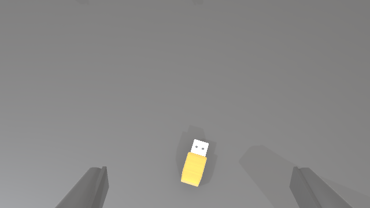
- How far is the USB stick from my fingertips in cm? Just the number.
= 8.2
